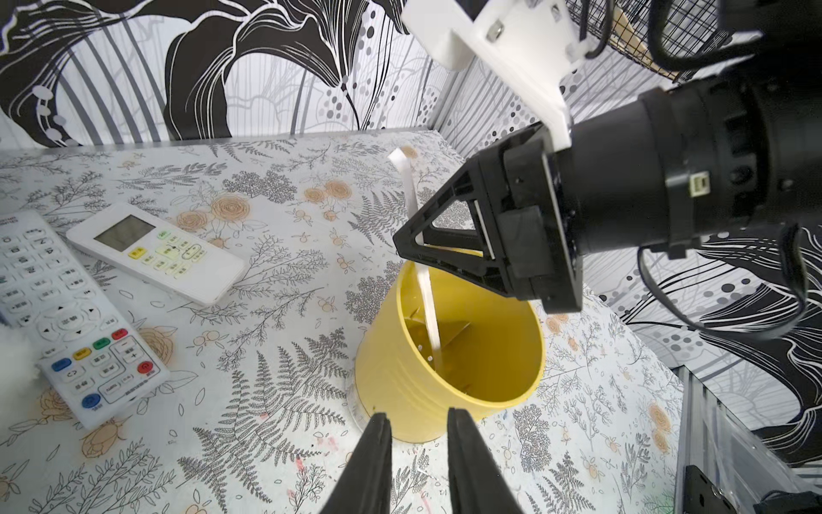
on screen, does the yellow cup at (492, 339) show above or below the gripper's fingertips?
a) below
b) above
b
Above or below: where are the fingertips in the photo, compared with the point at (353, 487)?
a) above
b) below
a
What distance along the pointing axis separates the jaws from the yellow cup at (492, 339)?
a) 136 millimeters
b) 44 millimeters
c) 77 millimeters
a
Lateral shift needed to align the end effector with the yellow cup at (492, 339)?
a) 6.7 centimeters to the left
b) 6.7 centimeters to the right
b
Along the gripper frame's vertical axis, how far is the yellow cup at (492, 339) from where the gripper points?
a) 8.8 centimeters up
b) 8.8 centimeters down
b
